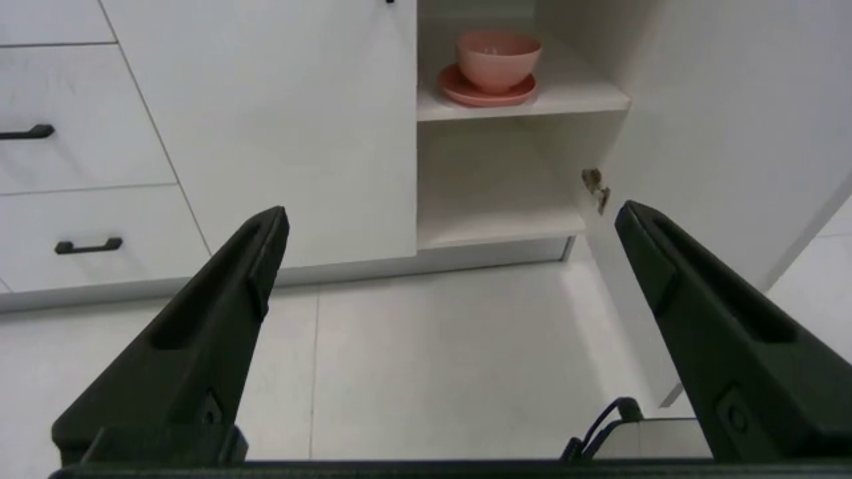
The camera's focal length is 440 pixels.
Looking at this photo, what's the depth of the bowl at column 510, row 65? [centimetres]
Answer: The depth is 66.7 centimetres.
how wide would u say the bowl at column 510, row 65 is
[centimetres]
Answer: roughly 12.0 centimetres
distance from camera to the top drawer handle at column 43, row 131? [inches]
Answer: 23.2 inches or so.
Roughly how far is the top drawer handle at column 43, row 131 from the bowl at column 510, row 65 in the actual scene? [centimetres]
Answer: ~66.8 centimetres
